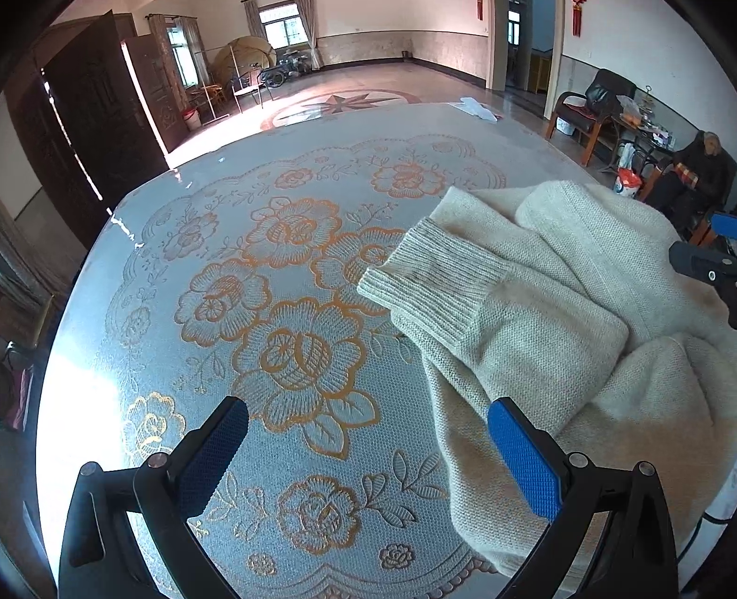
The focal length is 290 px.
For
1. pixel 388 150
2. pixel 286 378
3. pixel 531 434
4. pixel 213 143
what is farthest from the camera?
pixel 213 143

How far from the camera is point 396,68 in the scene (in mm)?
4482

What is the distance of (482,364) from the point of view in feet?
0.611

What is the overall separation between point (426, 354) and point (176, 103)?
506.0 cm

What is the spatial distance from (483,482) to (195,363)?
261 mm

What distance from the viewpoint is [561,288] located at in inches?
7.46

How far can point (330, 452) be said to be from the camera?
0.188 m

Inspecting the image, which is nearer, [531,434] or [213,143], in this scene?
[531,434]

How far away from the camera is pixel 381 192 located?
0.360 m

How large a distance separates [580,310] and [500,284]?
0.068m

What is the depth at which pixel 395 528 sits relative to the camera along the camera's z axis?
0.152 metres

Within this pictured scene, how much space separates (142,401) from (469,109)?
0.806 metres

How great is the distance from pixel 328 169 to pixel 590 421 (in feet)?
1.451

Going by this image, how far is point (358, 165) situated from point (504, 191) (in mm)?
212

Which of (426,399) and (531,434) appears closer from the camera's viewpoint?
(531,434)

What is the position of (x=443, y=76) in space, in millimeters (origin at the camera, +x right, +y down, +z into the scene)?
(1346, -4014, 3985)

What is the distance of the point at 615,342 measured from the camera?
6.11 inches

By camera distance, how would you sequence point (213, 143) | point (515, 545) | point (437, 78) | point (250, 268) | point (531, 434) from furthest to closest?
point (437, 78)
point (213, 143)
point (250, 268)
point (515, 545)
point (531, 434)

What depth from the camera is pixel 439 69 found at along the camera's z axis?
429.4 cm

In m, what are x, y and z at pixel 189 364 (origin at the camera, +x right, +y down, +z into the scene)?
(-0.173, 0.061, 0.239)

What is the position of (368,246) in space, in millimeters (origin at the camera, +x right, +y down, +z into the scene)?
(0, -55, 303)

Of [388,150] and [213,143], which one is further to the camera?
[213,143]

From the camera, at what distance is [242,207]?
0.376m
